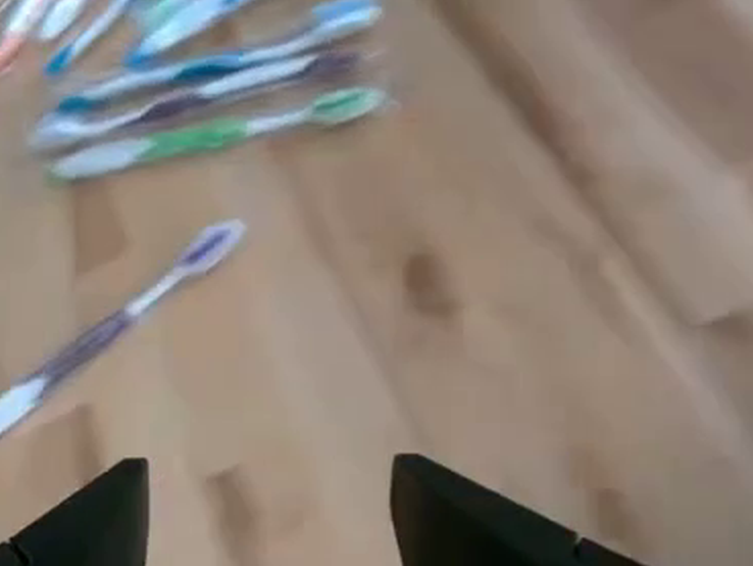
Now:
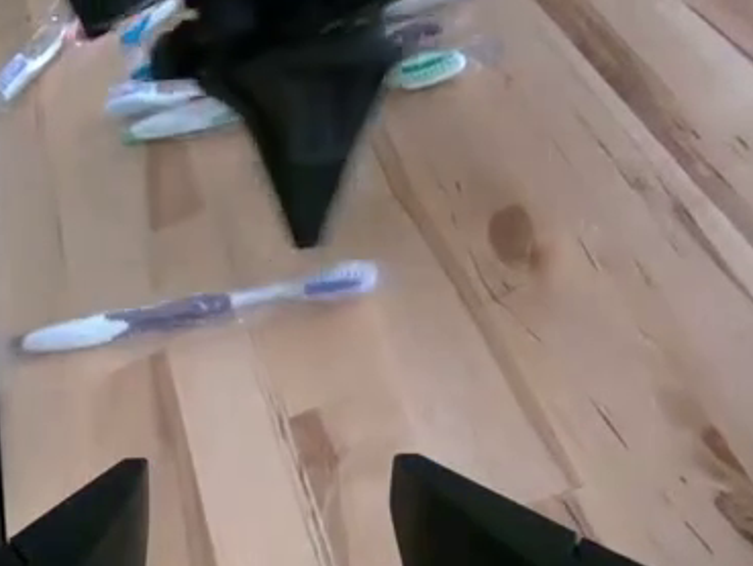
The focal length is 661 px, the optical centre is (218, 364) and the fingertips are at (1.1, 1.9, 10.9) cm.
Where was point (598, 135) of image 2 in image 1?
[510, 178]
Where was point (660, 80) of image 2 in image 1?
[568, 119]
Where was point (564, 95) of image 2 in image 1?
[477, 134]
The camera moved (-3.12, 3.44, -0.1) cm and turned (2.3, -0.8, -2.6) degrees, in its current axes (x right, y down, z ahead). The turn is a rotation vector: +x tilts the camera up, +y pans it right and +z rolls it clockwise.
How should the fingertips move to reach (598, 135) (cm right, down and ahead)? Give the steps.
In image 1: (510, 178)
Lens distortion: small
With the camera's turn undone = (510, 178) rotated by (-2.3, 0.8, 2.6) degrees = (526, 219)
Shift in y = 219 - 135 = 84 px
Pixels from centre = 219 - 364 = -145 px
Depth = (focal length * move down - pixels from centre * move ahead) / shift = (661 * 3.44 - (-145) * (-0.1)) / 84 = (2273.84 - 14.5) / 84 = 2259.34 / 84 = 26.9 cm
Right of the camera ~ 15.7 cm
Down from the camera ~ -9.4 cm
Offset = (right, down, depth) - fingertips = (15.7, -9.4, 26.9) - (1.1, 1.9, 10.9) = (14.6, -11.3, 16.0) cm
Between the fingers? no
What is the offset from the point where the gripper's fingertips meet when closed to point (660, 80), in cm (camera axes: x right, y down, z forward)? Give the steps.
In image 1: (568, 119)
Lens distortion: small
With the camera's turn undone = (568, 119) rotated by (-2.3, 0.8, 2.6) degrees = (585, 163)
Shift in y = 163 - 80 = 83 px
Pixels from centre = 163 - 364 = -201 px
Depth = (focal length * move down - pixels from centre * move ahead) / shift = (661 * 3.44 - (-201) * (-0.1)) / 83 = (2273.84 - 20.1) / 83 = 2253.74 / 83 = 27.2 cm
Right of the camera ~ 18.5 cm
Down from the camera ~ -11.8 cm
Offset = (right, down, depth) - fingertips = (18.5, -11.8, 27.2) - (1.1, 1.9, 10.9) = (17.4, -13.7, 16.3) cm
Between the fingers? no
